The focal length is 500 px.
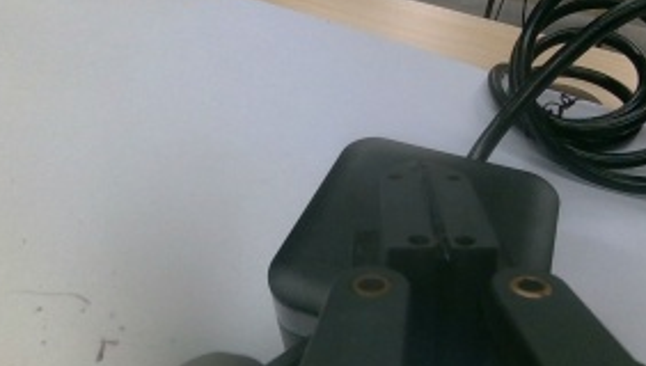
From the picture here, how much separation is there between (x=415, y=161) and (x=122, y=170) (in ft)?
0.511

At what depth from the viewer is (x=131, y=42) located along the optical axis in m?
0.319

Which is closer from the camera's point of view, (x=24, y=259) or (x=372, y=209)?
(x=372, y=209)

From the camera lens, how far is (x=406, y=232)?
8.3 cm

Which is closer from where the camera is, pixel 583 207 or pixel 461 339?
pixel 461 339

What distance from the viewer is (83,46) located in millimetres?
318

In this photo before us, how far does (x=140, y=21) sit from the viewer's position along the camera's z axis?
34.0 centimetres

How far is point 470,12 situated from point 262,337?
4.477ft

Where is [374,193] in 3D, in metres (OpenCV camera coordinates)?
(0.012, 0.002, 0.113)

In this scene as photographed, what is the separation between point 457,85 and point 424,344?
208 mm

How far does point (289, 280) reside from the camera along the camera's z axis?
107mm

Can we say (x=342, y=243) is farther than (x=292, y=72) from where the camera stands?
No

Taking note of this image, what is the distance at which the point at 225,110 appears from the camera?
0.851 feet

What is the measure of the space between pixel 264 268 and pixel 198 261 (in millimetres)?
25

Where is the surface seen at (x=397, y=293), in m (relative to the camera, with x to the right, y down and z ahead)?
(0.010, 0.015, 0.068)

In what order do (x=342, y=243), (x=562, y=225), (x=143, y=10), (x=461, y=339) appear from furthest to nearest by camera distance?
(x=143, y=10) > (x=562, y=225) > (x=342, y=243) > (x=461, y=339)

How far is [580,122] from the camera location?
0.210 meters

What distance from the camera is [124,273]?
7.39 inches

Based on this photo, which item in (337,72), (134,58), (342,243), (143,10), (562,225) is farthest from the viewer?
(143,10)

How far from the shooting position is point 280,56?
0.971ft

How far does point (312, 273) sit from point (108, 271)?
11.6cm

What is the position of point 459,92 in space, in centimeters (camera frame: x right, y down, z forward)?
(7.3, -4.8, 25.8)

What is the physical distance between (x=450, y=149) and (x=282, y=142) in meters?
0.078
